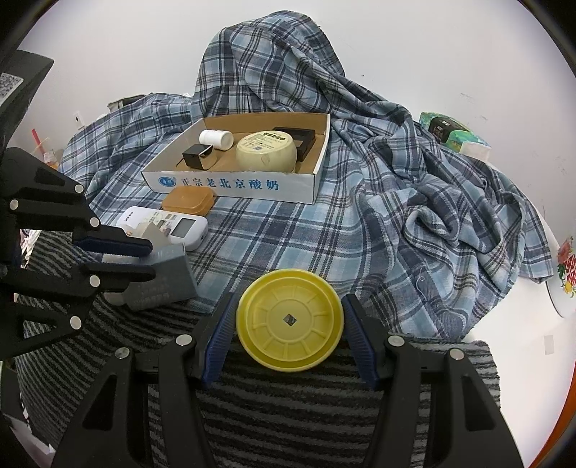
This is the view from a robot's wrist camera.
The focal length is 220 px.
Say which is more distant from the camera: the spot at pixel column 321, row 176 or the spot at pixel column 459, row 271.
spot at pixel column 321, row 176

Camera-wise, the spot at pixel column 208, row 207 or the spot at pixel column 115, row 344, which is closer?
spot at pixel column 115, row 344

how far the spot at pixel column 459, row 271 from the spot at pixel column 208, row 207
Use millimeters. Digits only.
272

Do you think the spot at pixel column 360, row 260 or the spot at pixel column 338, row 307 is closer to the camera?
spot at pixel column 338, row 307

Let me check the distance from the spot at pixel column 321, row 176 to the spot at pixel column 360, row 260. Use millimeters. Digits only.
121

depth of the spot at pixel column 423, row 181
Use millimeters. Digits only.
232

Next, the distance between the spot at pixel column 338, row 307 and the spot at pixel column 423, row 181. Use millimeters. Digits only.
217

